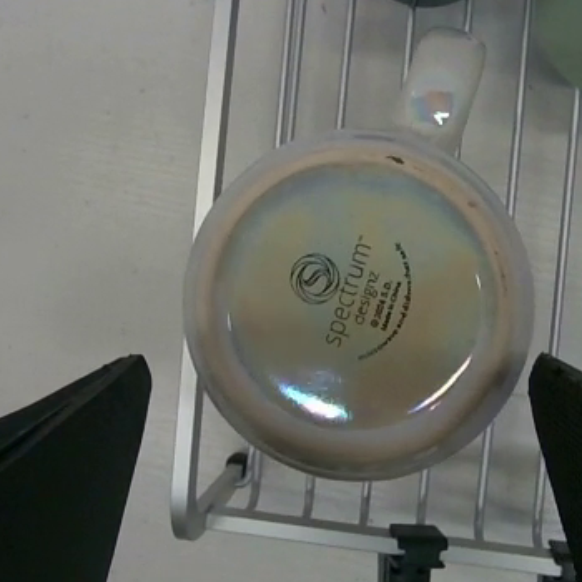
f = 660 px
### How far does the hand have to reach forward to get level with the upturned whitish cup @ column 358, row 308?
0.014 m

